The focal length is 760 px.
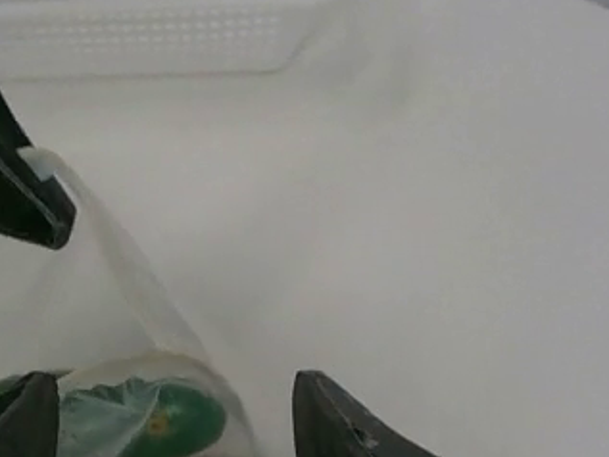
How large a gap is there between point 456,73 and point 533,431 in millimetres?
298

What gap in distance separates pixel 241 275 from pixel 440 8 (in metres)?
0.318

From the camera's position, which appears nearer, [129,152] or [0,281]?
[0,281]

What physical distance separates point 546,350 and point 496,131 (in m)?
0.184

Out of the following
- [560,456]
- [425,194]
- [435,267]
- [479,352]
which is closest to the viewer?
[560,456]

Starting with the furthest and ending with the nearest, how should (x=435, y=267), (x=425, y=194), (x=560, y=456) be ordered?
(x=425, y=194) → (x=435, y=267) → (x=560, y=456)

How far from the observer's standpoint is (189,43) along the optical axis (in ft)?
1.847

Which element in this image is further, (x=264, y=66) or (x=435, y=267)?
(x=264, y=66)

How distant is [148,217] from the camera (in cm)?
53.4

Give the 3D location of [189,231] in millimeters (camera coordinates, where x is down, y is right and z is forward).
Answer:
(2, -83, 531)

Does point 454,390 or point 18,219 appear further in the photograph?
point 454,390

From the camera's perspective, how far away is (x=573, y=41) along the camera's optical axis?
2.207 ft

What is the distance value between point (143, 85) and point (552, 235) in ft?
1.078

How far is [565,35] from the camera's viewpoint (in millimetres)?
675

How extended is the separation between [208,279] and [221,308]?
2.4 cm

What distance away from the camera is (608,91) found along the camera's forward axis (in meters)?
0.643

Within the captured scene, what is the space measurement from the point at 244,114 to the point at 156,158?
80 mm

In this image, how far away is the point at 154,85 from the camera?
60.5 centimetres

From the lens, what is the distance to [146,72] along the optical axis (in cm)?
60.1

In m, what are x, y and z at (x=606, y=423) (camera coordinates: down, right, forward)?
(0.120, 0.183, 0.483)

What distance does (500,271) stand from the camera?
53.8cm

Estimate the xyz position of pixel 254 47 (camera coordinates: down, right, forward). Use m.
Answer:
(-0.137, -0.039, 0.580)

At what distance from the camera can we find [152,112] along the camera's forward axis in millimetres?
589
